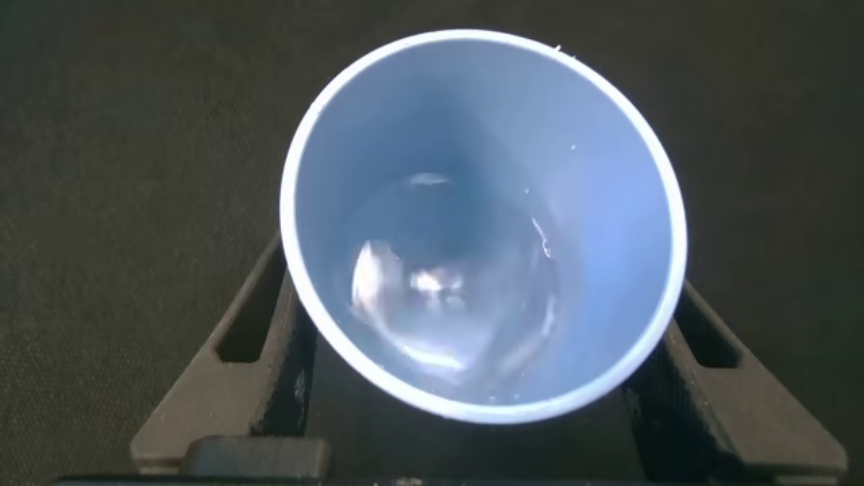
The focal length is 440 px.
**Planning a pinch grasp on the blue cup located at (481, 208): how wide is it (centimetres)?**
7.4 centimetres

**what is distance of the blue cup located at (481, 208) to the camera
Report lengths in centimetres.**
13.3 centimetres

